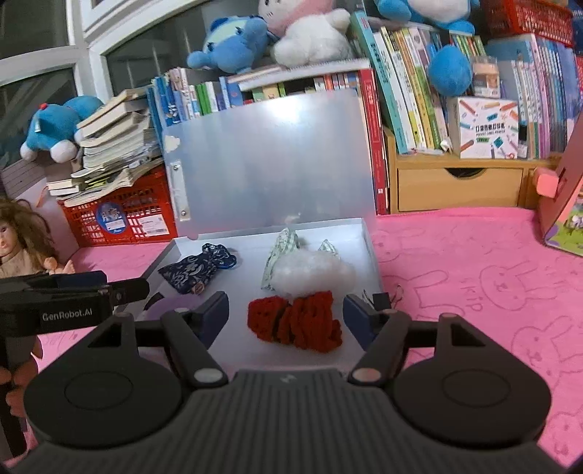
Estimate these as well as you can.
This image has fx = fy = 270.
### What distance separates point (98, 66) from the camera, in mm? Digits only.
551

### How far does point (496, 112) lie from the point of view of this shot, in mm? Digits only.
295

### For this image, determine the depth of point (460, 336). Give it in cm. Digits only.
7.1

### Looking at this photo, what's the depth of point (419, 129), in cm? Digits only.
39.9

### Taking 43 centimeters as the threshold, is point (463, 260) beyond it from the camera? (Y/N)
N

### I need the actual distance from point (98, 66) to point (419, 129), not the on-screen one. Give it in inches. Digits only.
34.3

